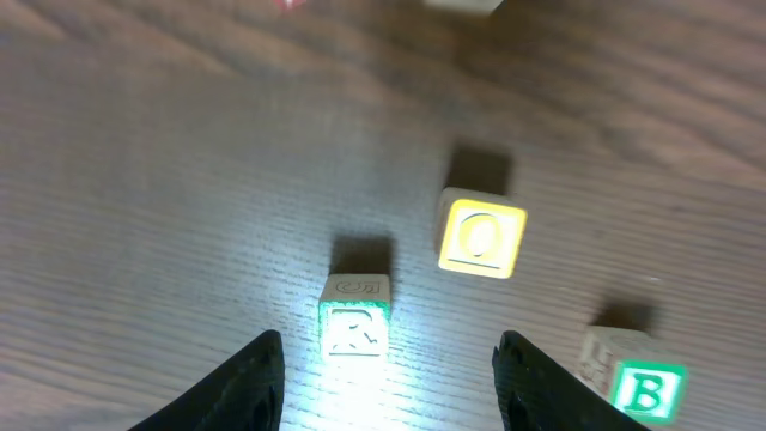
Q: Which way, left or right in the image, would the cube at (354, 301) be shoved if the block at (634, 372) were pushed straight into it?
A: left
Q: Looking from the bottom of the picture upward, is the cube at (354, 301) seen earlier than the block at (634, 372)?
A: no
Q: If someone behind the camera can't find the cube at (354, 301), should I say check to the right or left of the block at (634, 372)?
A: left
